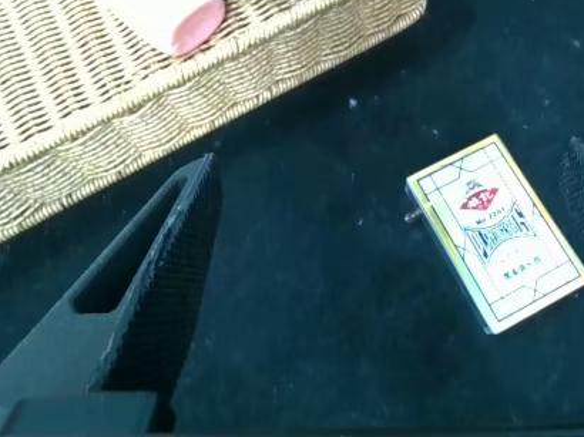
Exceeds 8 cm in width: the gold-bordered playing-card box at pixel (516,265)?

no

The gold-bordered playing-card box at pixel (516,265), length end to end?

about 9.6 cm

